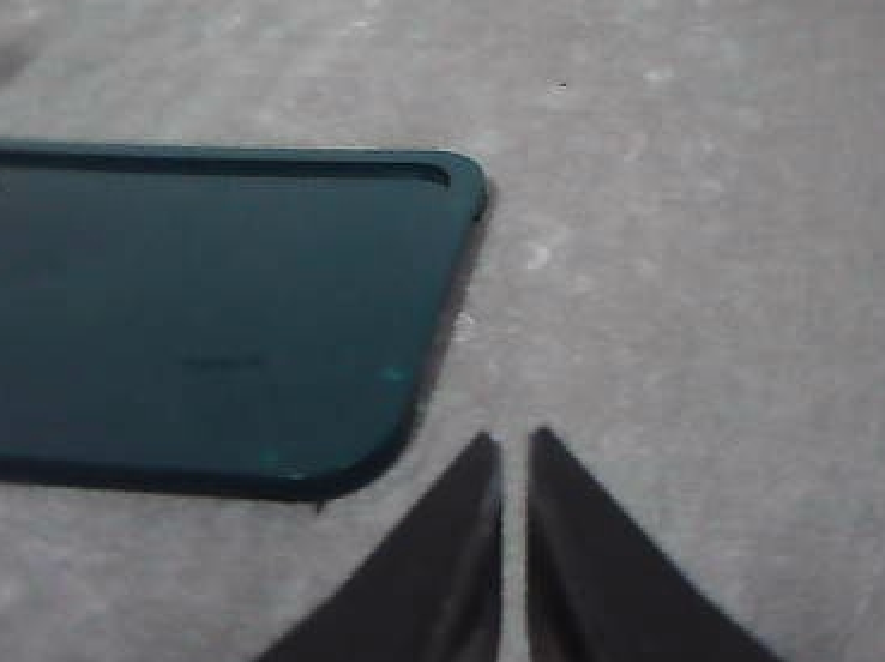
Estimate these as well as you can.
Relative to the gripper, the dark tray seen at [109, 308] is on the left.
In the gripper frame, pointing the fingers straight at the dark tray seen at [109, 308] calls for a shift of 127 mm to the left and 82 mm down.
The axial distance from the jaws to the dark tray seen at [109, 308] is 205 mm.
